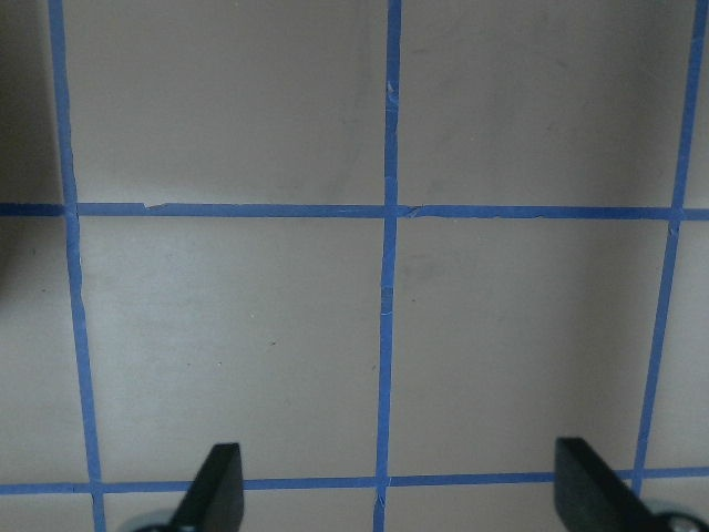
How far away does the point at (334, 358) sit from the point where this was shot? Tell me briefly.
Looks like 0.432 m.
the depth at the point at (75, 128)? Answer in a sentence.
I'd say 0.382 m.
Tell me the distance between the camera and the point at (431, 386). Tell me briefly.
Around 0.443 m.
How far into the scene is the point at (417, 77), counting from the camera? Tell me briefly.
0.391 m or so.
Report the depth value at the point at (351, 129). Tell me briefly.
0.396 m, roughly.
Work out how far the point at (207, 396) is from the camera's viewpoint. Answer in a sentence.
The camera is 0.431 m from the point at (207, 396).
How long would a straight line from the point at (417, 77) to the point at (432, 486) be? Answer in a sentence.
I get 0.349 m.
